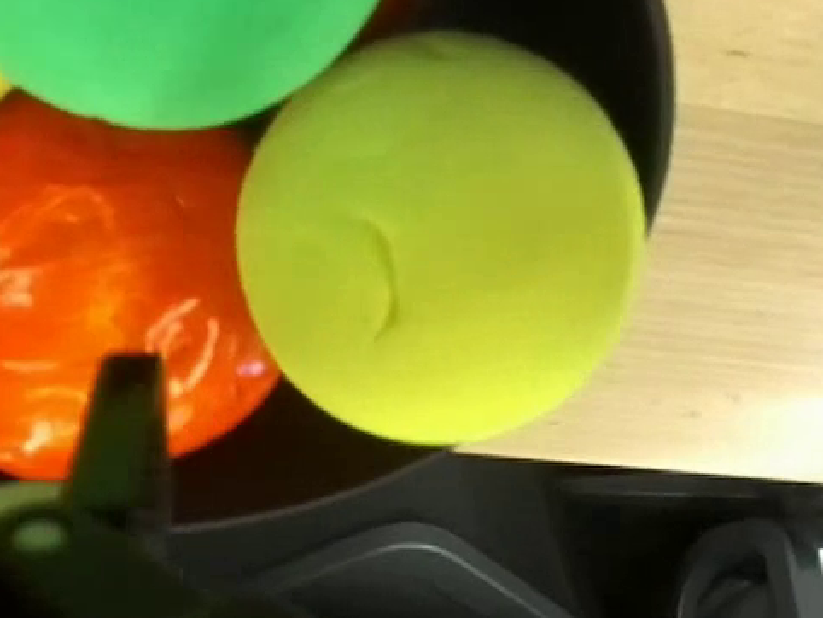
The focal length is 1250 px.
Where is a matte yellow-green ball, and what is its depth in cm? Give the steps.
Position in the image: (444, 205)
Endpoints: (377, 45), (506, 430)
Span in the image = sqrt((506 - 377)**2 + (430 - 45)**2) = 406 px
Physical span ~ 5.8 cm
Depth = focal length * physical span / span in the image = 1250 * 5.8 / 406 = 17.9 cm
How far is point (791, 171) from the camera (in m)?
0.270
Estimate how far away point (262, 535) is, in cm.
127.9
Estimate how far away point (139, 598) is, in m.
0.101
